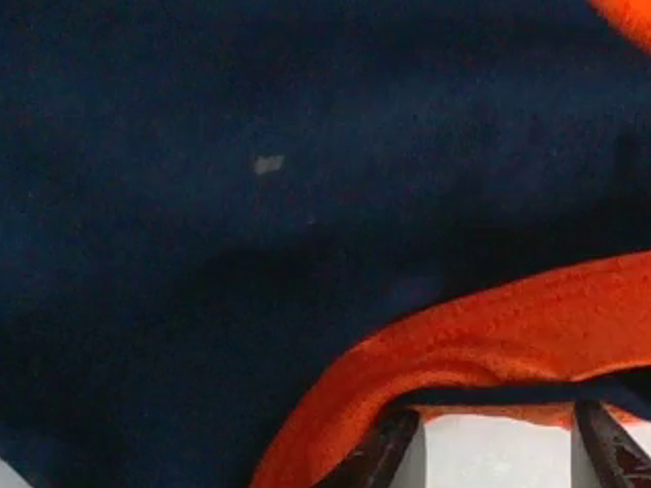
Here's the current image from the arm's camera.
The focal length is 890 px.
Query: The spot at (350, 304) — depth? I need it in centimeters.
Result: Looks like 14 centimeters.
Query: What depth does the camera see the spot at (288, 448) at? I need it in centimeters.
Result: Roughly 14 centimeters from the viewpoint.
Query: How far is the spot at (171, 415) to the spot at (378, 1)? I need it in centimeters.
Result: 7 centimeters or so.
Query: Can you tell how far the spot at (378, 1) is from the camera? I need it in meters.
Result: About 0.13 meters.
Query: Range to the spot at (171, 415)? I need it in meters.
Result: 0.14 meters, roughly.
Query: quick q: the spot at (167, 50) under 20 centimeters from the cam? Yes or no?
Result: Yes
